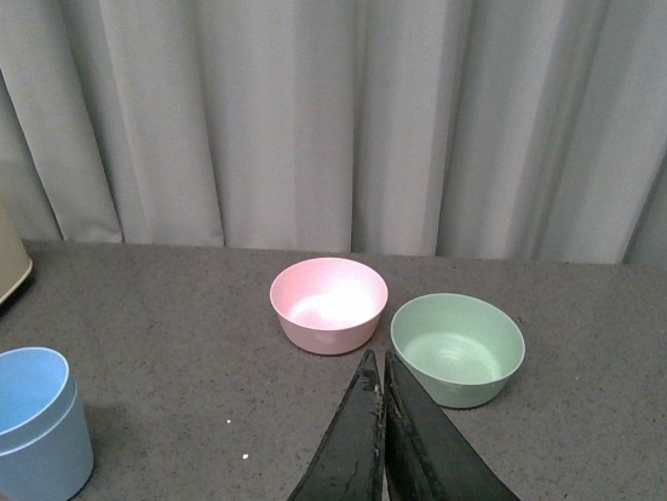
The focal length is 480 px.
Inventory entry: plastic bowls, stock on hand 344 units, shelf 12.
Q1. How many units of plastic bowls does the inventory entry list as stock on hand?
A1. The entry lists 344 units on hand.

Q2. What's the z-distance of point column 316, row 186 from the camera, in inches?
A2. Roughly 22.9 inches.

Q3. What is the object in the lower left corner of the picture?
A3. It is a light blue cup.

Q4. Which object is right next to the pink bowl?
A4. A green bowl is right next to the pink bowl.

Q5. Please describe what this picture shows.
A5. A dark gripper points over a dark grey surface with a pink bowl, a green bowl, a blue cup and part of a cream object on it, in front of a grey curtain.

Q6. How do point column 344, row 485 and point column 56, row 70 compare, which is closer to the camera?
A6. Point column 344, row 485.

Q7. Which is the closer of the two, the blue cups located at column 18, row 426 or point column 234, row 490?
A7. The blue cups located at column 18, row 426.

